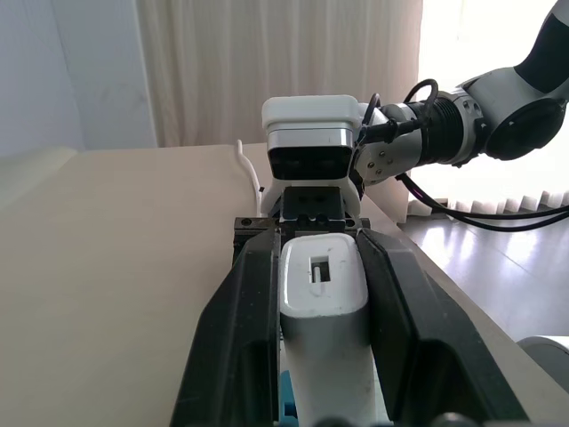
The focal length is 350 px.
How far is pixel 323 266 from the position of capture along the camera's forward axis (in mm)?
88

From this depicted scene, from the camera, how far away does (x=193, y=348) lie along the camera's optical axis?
0.062 meters

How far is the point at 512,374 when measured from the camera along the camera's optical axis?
184 mm

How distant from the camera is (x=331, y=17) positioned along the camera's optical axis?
1.345 m

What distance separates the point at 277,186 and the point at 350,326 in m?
0.141

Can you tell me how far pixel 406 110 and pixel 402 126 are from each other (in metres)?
0.049

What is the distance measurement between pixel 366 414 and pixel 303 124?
118mm

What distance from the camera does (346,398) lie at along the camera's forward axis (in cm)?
8.6

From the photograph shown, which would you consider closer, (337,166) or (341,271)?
(341,271)

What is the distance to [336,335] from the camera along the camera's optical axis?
0.077 m

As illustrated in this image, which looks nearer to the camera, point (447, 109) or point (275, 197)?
point (275, 197)

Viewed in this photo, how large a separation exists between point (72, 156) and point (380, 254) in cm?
66.1

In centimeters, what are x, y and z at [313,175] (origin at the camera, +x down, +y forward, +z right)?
(-2.1, 19.3, 1.6)

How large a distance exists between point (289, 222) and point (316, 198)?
22 millimetres

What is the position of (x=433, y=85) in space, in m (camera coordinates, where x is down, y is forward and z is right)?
(-0.106, 0.284, 0.122)

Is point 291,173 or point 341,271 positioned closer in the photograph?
point 341,271

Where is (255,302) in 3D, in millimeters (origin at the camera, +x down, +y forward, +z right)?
(17, 68, -6)

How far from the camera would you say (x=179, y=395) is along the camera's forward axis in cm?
5.5

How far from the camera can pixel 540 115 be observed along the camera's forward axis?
0.273 m

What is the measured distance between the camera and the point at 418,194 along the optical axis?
0.350 meters

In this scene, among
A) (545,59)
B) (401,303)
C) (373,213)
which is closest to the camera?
(401,303)

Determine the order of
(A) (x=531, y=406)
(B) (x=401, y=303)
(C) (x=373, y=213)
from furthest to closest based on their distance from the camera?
(C) (x=373, y=213) → (A) (x=531, y=406) → (B) (x=401, y=303)

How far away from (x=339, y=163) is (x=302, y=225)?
39 mm
